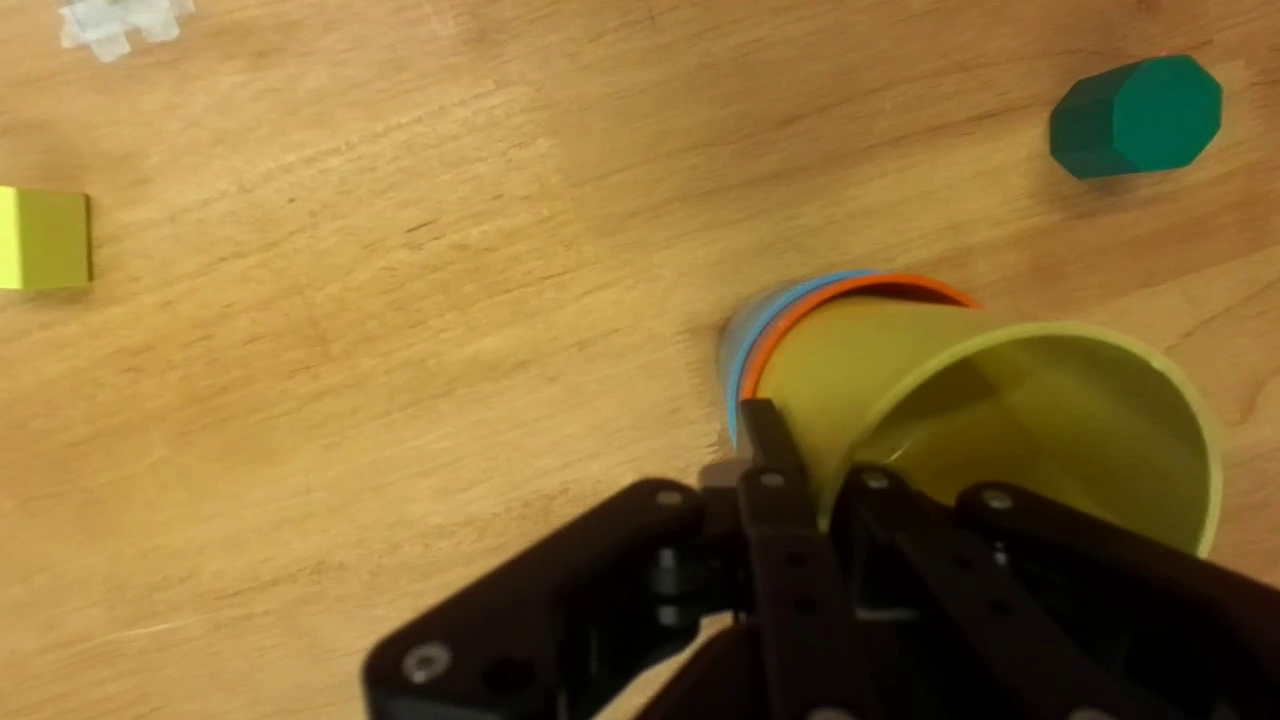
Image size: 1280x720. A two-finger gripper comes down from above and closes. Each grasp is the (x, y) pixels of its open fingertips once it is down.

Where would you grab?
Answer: [[1105, 41], [1116, 204]]

